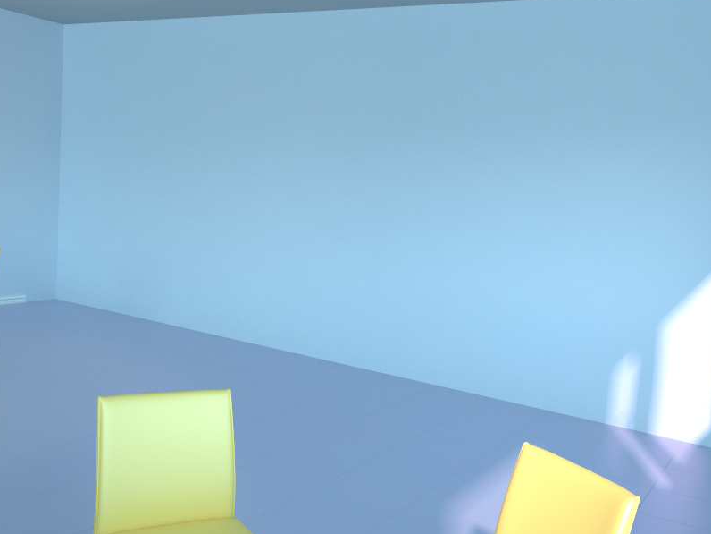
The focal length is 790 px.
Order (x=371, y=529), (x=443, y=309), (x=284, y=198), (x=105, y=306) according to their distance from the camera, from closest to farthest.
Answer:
1. (x=371, y=529)
2. (x=443, y=309)
3. (x=284, y=198)
4. (x=105, y=306)

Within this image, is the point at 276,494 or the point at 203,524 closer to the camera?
the point at 203,524

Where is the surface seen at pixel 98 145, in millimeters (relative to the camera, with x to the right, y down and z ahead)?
(-2261, -1068, 7034)

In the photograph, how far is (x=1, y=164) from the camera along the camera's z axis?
6.85 meters

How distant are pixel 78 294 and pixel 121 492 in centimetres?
570

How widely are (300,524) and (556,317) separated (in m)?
2.38

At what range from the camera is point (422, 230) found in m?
5.24

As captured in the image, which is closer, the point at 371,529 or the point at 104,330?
the point at 371,529

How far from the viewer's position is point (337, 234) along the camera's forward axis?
5.62m

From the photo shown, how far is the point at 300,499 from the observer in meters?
3.17

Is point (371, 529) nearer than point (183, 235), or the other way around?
point (371, 529)

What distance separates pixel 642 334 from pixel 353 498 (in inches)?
84.6

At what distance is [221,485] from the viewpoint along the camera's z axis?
2076 mm

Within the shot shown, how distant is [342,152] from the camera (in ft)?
18.4

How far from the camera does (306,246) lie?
19.0 feet

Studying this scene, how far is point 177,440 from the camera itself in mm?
2039

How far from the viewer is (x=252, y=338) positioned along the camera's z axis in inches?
241

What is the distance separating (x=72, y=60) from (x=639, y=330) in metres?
5.41

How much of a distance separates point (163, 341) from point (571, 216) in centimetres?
312

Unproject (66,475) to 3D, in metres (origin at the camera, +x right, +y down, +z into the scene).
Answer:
(-1.19, 0.85, 3.25)

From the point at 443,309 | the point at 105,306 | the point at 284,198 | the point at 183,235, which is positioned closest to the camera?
the point at 443,309

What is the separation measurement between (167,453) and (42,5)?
5495mm

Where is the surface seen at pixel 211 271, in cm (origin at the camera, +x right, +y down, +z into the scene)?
(-115, 4, 633)
